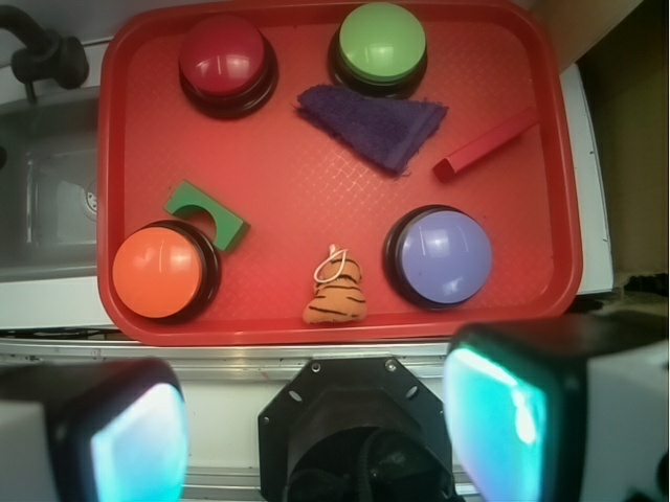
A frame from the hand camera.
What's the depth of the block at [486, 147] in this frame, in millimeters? Depth: 280 millimeters.
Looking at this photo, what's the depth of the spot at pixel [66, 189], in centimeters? Somewhere near 30.5 centimeters.
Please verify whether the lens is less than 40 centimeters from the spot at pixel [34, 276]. yes
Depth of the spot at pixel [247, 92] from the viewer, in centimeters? Roughly 29.5 centimeters.
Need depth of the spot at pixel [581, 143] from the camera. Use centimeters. Depth: 31.0 centimeters.
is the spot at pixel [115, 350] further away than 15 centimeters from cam yes
